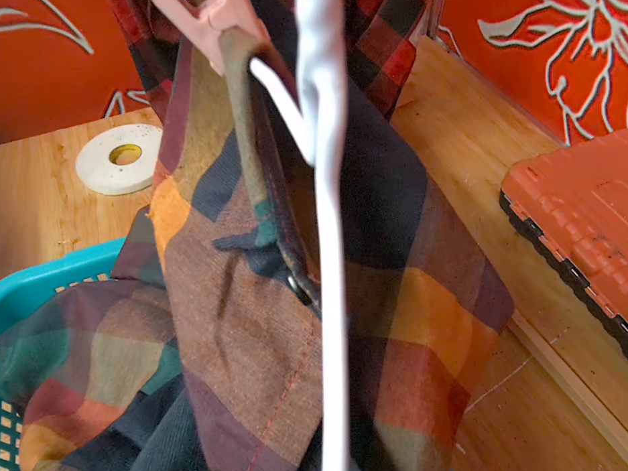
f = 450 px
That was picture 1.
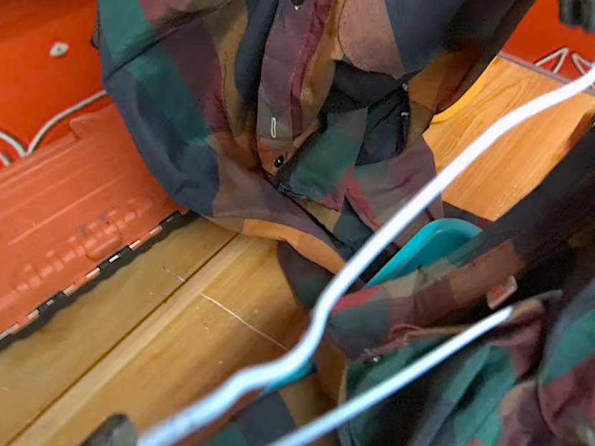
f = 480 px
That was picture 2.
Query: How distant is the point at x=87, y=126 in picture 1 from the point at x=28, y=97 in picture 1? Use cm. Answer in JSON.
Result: {"value_cm": 9}
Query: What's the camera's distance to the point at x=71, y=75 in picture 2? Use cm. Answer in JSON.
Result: {"value_cm": 60}
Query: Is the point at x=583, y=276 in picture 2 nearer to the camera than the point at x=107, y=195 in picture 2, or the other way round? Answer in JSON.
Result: {"value": "point at x=583, y=276 in picture 2"}
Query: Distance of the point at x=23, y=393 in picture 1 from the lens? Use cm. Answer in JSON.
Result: {"value_cm": 31}
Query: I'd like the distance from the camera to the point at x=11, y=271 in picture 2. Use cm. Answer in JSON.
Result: {"value_cm": 48}
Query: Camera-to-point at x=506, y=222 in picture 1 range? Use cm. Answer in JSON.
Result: {"value_cm": 53}
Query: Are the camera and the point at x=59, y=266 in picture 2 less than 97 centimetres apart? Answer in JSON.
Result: {"value": true}
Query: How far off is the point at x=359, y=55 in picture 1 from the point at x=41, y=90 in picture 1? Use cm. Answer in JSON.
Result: {"value_cm": 46}
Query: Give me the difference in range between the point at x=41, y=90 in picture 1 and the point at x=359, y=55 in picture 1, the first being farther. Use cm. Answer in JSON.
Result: {"value_cm": 16}
